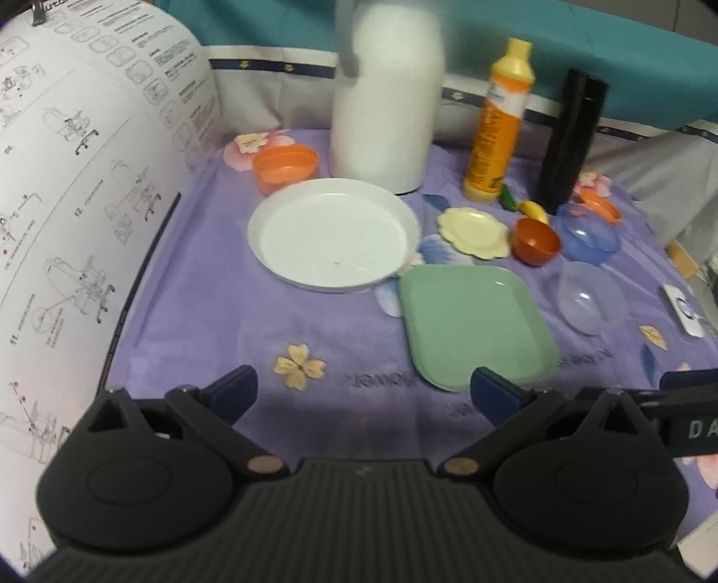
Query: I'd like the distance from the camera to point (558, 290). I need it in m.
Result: 0.333m.
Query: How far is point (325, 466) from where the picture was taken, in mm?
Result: 61mm.
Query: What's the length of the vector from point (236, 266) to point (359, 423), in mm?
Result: 203mm.
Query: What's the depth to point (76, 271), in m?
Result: 0.228m.
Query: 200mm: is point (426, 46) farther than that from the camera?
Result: Yep.
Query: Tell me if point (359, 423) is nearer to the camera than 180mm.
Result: Nope.
